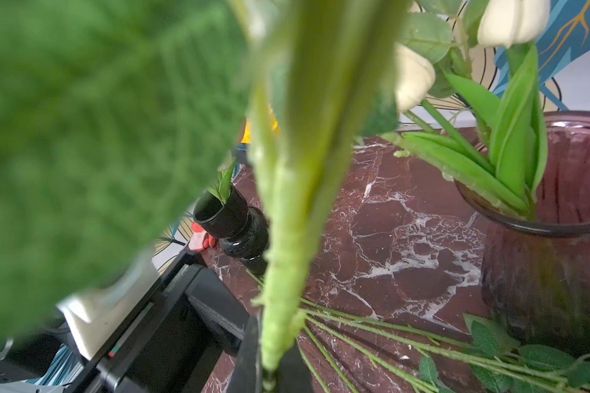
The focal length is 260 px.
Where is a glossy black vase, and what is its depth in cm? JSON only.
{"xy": [233, 222], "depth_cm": 46.3}
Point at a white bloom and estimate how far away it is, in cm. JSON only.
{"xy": [514, 21], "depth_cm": 15.6}
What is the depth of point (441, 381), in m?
0.296
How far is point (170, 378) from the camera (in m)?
0.154
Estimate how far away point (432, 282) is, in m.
0.359
